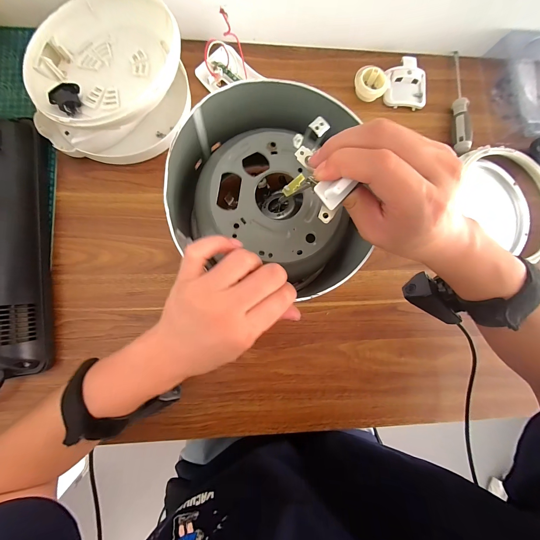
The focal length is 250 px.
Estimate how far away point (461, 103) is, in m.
0.41
